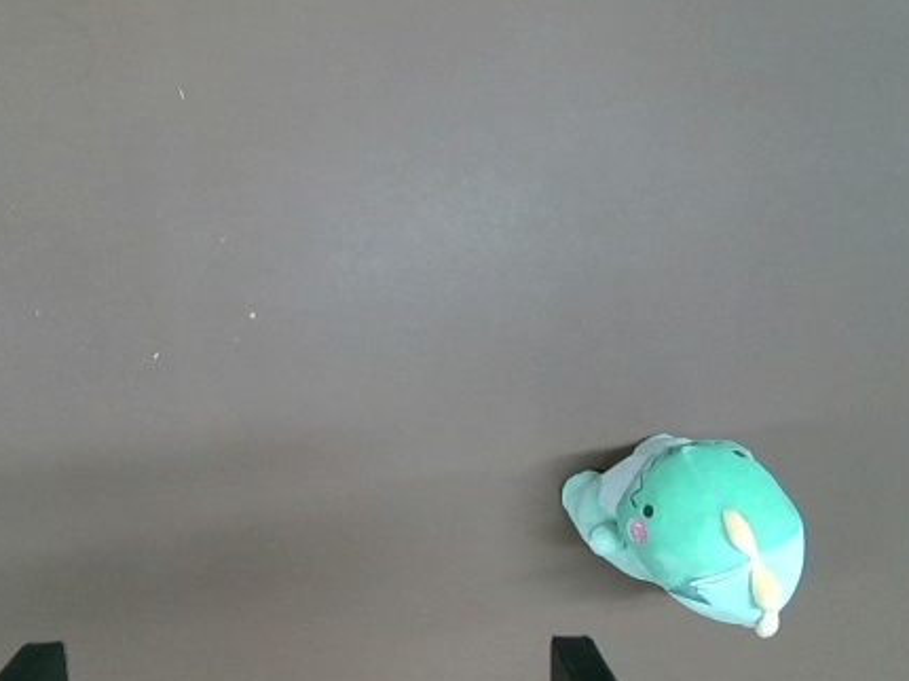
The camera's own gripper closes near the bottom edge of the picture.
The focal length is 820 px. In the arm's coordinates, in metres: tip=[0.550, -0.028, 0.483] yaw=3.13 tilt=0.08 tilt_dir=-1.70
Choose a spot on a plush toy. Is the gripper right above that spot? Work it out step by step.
Plush toy: pixel (690, 517)
Going straight down, the gripper lands at: (340, 411)
Offset right in the picture ≈ 0.209 m
Offset up in the picture ≈ -0.051 m
Picture right, in the arm's axes = (cos(yaw), sin(yaw)) = (cos(3.13), sin(3.13)) = (-1.000, 0.012)
Picture up, in the arm's axes = (-sin(yaw), cos(yaw)) = (-0.012, -1.000)
Move = offset right × picture right + offset up × picture up = 0.209 × (-1.000, 0.012) + (-0.051) × (-0.012, -1.000) = (-0.208, 0.054) m
Target = tip + move = (0.550, -0.028) + (-0.208, 0.054) = (0.342, 0.026) m
Distance to move = √((-0.208)² + 0.054²) = 0.215 m
Lined up (within 0.02 m)? 0.215 ≥ 0.02, so no
